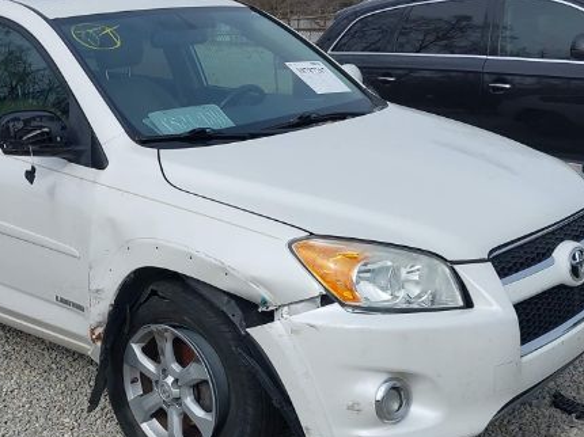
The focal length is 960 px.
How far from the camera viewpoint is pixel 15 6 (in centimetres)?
419

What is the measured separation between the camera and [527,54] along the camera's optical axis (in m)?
6.97

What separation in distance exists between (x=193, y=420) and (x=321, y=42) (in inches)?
193

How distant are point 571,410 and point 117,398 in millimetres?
1866

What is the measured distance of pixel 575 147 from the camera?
6733 mm

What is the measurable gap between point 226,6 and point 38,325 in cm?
187

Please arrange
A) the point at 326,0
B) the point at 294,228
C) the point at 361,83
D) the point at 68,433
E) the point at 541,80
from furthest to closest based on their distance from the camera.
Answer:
the point at 326,0
the point at 541,80
the point at 361,83
the point at 68,433
the point at 294,228

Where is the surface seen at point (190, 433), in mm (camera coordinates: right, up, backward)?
(-389, -830, -3641)

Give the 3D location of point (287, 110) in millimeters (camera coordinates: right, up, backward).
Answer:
(-25, 466, -4251)

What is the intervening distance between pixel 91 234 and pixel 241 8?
179cm

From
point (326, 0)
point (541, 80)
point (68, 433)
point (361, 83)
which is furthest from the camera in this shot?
point (326, 0)

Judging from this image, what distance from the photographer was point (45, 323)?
4.02 m

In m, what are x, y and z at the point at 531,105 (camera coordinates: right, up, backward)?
(1.63, 0.77, -6.86)

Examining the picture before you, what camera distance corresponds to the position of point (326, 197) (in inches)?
131

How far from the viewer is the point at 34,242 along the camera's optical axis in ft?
12.9

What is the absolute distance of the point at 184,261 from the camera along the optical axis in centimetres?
331

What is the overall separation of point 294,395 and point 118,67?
5.44ft

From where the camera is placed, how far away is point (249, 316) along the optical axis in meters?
3.20

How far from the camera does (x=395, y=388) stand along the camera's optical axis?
10.2 feet

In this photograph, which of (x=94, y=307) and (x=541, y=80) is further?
(x=541, y=80)

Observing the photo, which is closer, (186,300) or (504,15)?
(186,300)

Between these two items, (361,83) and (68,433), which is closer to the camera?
(68,433)

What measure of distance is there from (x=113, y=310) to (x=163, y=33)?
4.52 ft
